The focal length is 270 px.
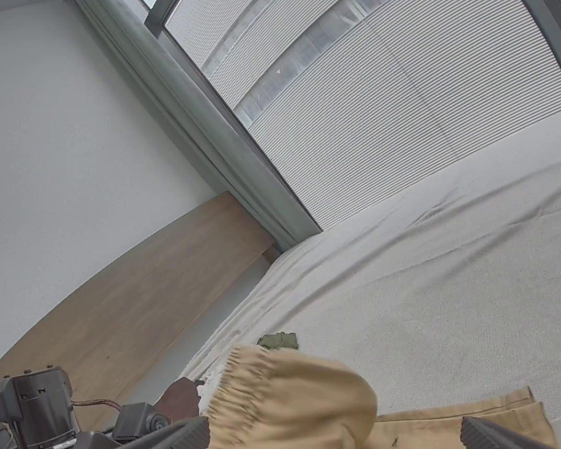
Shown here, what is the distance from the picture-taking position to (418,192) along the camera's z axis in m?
0.843

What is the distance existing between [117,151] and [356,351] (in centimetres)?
141.9

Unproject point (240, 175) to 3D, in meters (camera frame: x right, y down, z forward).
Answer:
(-0.204, -0.249, 1.404)

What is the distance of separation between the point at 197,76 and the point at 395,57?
1.011 metres

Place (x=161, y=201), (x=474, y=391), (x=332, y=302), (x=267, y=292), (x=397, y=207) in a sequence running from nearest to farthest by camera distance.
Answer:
(x=474, y=391), (x=332, y=302), (x=397, y=207), (x=267, y=292), (x=161, y=201)

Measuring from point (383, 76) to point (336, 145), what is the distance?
1.174ft

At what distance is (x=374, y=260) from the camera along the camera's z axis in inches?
22.70

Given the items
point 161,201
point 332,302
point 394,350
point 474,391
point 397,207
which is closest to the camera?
point 474,391

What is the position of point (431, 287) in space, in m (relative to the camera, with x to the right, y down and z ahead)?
(0.222, 0.086, 0.353)

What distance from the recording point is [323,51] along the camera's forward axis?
3.580 ft

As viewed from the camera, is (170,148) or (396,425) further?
(170,148)

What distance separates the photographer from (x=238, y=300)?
125.0 centimetres

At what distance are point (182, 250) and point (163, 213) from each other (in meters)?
0.230

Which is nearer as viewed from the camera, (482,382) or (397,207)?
(482,382)

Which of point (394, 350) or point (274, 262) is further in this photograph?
point (274, 262)

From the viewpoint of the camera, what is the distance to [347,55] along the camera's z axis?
104.7cm

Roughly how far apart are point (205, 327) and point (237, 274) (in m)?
0.296

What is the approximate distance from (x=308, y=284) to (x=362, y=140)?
72.5cm

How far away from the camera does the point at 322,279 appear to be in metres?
0.710

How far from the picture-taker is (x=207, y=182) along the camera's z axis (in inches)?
60.57

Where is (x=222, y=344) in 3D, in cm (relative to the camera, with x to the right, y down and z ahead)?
(-19.5, 37.3, 81.7)

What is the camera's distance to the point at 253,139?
144.7cm

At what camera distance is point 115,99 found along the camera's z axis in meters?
1.398
